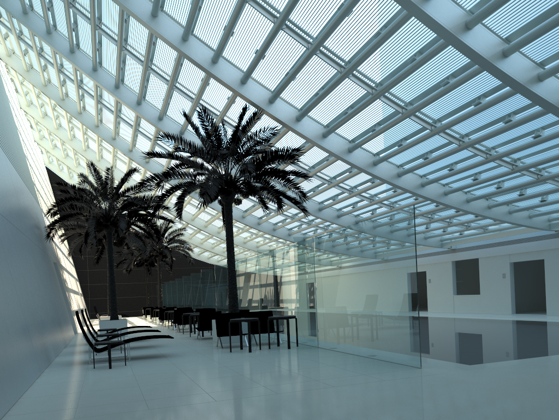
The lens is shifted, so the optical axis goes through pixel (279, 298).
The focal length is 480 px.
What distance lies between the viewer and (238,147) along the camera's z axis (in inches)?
557

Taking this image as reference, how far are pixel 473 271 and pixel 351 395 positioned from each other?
75.6ft

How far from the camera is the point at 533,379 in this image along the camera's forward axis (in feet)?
21.1

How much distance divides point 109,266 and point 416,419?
16.0m

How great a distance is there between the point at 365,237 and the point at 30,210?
1236 centimetres

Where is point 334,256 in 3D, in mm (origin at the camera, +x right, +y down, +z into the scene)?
(1206, -912, 10359)

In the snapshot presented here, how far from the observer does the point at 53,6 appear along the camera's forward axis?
645 inches

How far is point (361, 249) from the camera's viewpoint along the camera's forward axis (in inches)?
366

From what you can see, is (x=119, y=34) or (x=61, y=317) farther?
(x=61, y=317)

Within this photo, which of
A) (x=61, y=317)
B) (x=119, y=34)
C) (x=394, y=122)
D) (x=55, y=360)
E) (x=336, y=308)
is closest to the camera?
(x=336, y=308)

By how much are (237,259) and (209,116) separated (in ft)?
16.8

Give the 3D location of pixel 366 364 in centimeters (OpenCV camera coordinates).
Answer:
(153, 116, 841)

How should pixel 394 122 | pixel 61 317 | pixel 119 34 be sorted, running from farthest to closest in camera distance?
pixel 61 317, pixel 119 34, pixel 394 122

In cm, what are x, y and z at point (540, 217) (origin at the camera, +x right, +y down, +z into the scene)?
(968, -300, 1768)

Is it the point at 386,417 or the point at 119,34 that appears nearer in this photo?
the point at 386,417

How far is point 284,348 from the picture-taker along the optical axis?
1151 centimetres

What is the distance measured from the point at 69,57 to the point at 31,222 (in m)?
6.95

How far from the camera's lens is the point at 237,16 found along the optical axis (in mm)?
11290

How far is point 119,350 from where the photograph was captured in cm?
1283

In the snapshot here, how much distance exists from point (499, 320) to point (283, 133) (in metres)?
10.7

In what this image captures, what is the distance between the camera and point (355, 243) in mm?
9512

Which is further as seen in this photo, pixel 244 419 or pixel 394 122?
pixel 394 122

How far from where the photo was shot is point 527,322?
16.3 m
